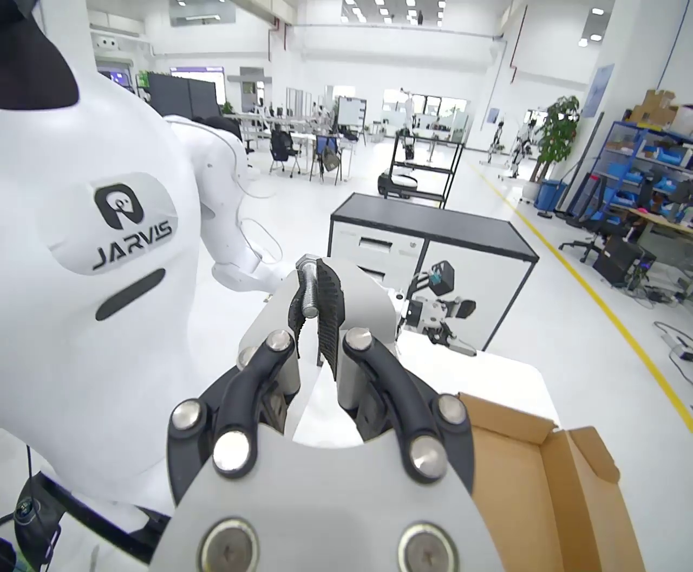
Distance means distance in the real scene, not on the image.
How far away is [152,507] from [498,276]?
1.015m

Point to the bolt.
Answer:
[309,291]

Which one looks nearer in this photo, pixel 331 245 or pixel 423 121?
pixel 331 245

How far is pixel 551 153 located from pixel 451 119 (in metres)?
2.692

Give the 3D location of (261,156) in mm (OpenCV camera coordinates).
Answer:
(-1454, -2422, 5207)

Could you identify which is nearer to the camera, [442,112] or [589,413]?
[589,413]

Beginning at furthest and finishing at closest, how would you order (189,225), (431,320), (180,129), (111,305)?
1. (431,320)
2. (180,129)
3. (189,225)
4. (111,305)

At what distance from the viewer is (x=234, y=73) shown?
5.330 metres

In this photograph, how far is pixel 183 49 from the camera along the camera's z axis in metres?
5.068

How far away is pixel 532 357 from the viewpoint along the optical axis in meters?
1.723

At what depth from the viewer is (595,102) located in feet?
10.103

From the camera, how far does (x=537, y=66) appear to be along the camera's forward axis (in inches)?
181.89

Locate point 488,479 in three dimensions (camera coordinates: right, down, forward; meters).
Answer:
(0.297, 0.386, 0.471)

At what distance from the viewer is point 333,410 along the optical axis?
0.565 metres

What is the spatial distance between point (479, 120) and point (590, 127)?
8.766ft

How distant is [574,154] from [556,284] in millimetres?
2333

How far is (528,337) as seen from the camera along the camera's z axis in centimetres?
188.2

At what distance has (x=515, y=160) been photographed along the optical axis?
453.7 cm
